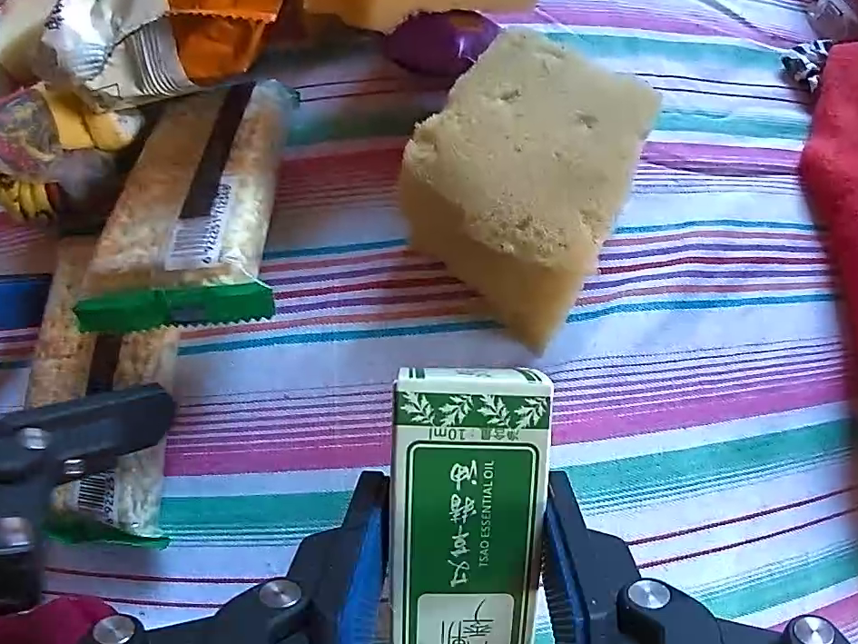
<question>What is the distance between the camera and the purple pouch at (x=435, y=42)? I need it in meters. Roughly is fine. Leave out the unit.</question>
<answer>0.17</answer>
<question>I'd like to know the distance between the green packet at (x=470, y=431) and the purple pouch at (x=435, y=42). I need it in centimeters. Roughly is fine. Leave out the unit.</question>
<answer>14</answer>
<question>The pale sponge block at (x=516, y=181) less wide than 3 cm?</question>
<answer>no</answer>
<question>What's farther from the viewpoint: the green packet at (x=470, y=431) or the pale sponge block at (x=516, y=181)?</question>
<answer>pale sponge block</answer>
